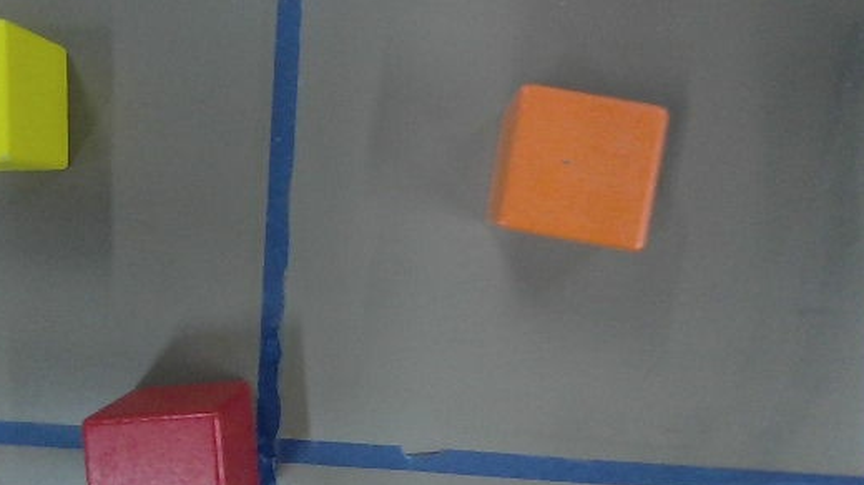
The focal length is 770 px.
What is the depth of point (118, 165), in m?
0.31
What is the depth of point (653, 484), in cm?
30.5
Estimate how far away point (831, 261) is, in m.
0.30
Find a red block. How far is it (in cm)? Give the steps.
Position in the image: (168, 445)
Endpoints: (88, 475), (257, 463)
Span in the image = √((257 - 88)² + (475 - 463)²) = 169 px
True span ≈ 6.3 cm
Distance from the camera = focal length × true span / span in the image = 770 × 6.3 / 169 = 28.7 cm
